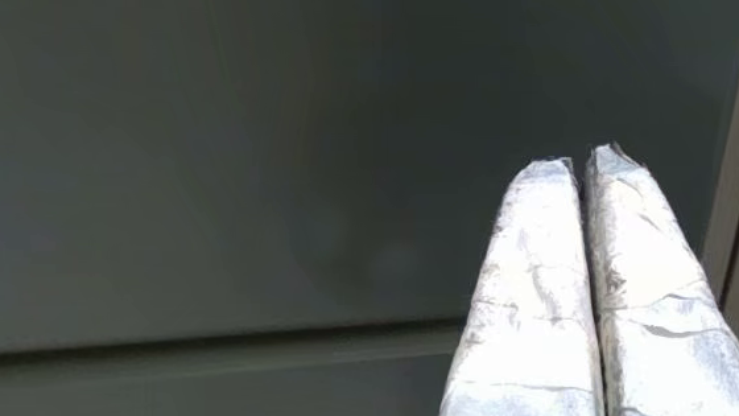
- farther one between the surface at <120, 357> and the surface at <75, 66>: The surface at <120, 357>
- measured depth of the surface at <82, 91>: 211 mm
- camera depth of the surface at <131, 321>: 251 mm
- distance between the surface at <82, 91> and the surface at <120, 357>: 86 mm
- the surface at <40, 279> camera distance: 242 mm
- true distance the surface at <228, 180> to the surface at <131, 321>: 56 mm
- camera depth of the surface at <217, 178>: 225 mm
